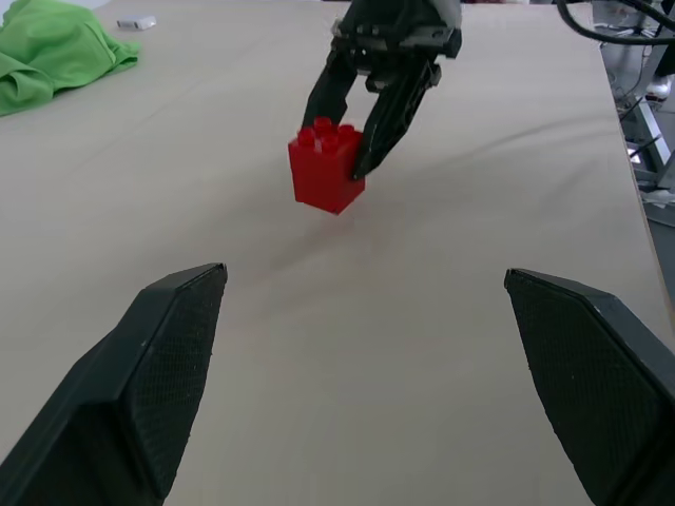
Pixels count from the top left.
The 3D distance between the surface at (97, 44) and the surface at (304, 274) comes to 45cm.
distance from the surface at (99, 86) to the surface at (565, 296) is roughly 60cm
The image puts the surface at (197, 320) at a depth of 8cm.
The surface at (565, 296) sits 8cm from the camera.
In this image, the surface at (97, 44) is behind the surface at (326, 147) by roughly 26cm.
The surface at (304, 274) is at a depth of 24cm.
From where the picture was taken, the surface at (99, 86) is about 51cm away.
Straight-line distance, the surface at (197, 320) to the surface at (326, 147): 16cm.
